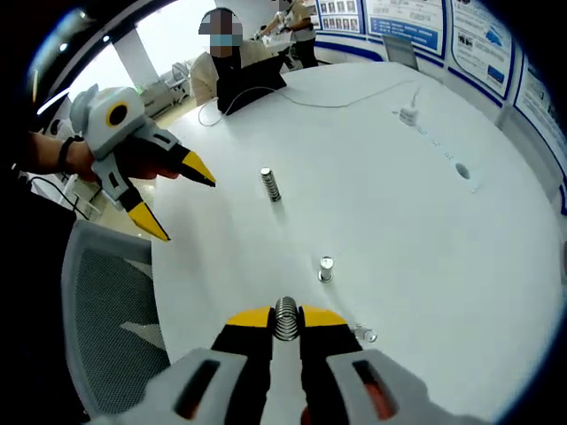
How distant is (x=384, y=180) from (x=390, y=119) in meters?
0.200

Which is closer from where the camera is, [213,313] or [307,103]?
[213,313]

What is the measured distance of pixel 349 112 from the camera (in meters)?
0.358

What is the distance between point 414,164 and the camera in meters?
0.258

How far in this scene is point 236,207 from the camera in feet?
0.897

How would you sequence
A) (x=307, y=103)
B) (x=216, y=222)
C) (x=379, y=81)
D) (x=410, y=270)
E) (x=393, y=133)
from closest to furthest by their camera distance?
(x=410, y=270), (x=216, y=222), (x=393, y=133), (x=307, y=103), (x=379, y=81)

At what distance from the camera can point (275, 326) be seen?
0.090m

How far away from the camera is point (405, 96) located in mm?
385

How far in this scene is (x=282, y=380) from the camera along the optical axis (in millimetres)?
149

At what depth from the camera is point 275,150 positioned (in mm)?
325

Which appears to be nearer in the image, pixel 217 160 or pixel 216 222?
pixel 216 222

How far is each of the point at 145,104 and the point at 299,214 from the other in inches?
179.38

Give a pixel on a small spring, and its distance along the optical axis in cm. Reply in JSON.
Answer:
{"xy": [283, 312], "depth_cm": 10.6}

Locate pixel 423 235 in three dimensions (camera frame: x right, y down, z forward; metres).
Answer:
(0.181, 0.021, 0.200)

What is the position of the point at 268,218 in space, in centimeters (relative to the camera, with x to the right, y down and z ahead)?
(-2.5, -0.2, 25.4)

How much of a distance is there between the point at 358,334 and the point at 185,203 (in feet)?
1.077

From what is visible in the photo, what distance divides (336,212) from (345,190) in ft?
0.127

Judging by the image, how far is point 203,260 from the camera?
0.784 feet
